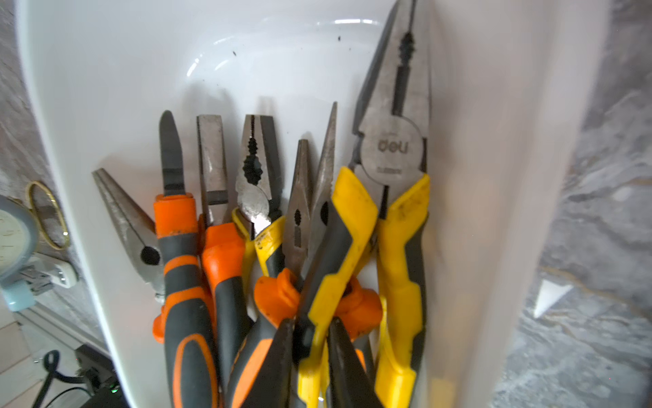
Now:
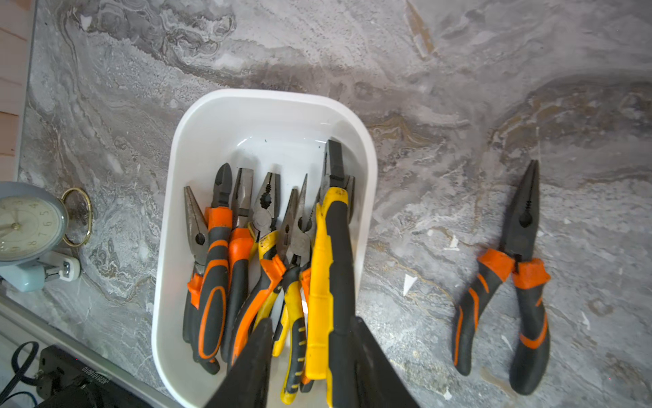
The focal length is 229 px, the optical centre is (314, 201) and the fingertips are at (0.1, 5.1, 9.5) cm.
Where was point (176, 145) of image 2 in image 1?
[37, 101]
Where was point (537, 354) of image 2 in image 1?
out of view
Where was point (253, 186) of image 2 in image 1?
[227, 147]
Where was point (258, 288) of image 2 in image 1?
[258, 334]
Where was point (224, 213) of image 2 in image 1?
[177, 209]
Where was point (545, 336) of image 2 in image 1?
out of view
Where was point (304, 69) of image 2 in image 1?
out of view
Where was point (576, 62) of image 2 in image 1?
out of view
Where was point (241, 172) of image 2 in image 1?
[198, 124]
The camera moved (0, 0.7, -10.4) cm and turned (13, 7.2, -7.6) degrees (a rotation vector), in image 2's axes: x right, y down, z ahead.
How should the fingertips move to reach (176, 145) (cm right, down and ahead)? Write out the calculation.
In image 1: (37, 101)
Lens distortion: small
With the camera's turn undone = (37, 101) rotated by (-13, -7.2, 7.6) degrees = (1, 108)
Shift in x = 1 - 176 = -175 px
Pixels from centre = 1 - 314 = -313 px
Depth = (focal length × move right - pixels from centre × move ahead) / shift = (229 × 0 - (-313) × (-10.4)) / (-175) = (0 - 3255.2) / (-175) = -3255.2 / (-175) = 18.6 cm
Right of the camera ≈ -11.2 cm
Down from the camera ≈ -4.2 cm
Offset = (right, down, depth) - fingertips = (-11.2, -4.2, 18.6) - (0.1, 5.1, 9.5) = (-11.3, -9.3, 9.1) cm
Between the fingers? no
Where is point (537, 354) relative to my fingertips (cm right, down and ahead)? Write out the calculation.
In image 1: out of view, so can't triangulate
Estimated depth ≈ 16.8 cm
Right of the camera ≈ 16.5 cm
Down from the camera ≈ 10.5 cm
Offset = (right, down, depth) - fingertips = (16.5, 10.5, 16.8) - (0.1, 5.1, 9.5) = (16.4, 5.4, 7.3) cm
Between the fingers? no
